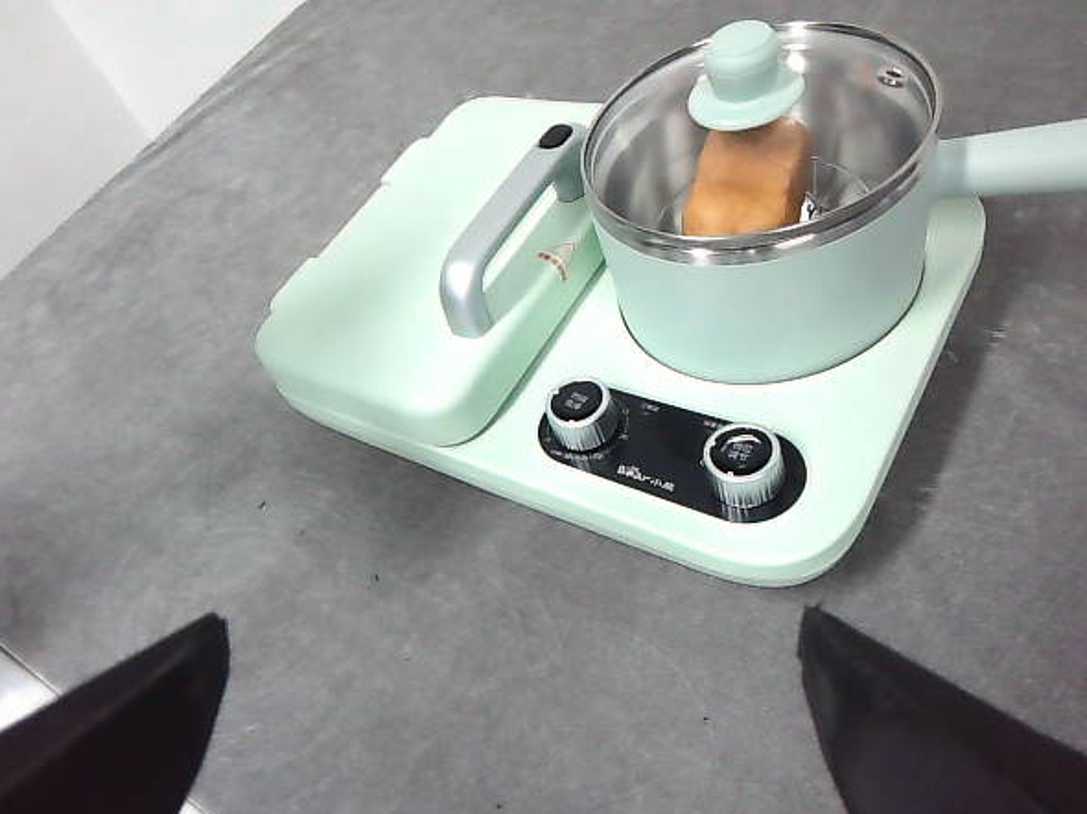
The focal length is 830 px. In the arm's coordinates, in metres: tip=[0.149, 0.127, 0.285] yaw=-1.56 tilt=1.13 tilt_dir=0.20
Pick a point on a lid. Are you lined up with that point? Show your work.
Lid: pixel (761, 129)
Spot straight below the gripper: below the image
Offset right in the image ≈ 0.075 m
Offset up in the image ≈ 0.285 m
Image right, in the arm's axes = (cos(yaw), sin(yaw)) = (cos(-1.56), sin(-1.56)) = (0.011, -1.000)
Image up, in the arm's axes = (-sin(yaw), cos(yaw)) = (1.000, 0.011)
Move = offset right × image right + offset up × image up = 0.075 × (0.011, -1.000) + 0.285 × (1.000, 0.011) = (0.286, -0.072) m
Goal = tip + move = (0.149, 0.127) + (0.286, -0.072) = (0.435, 0.055) m
Distance to move = √(0.286² + (-0.072)²) = 0.295 m
Lined up (within 0.02 m)? 0.295 ≥ 0.02, so no
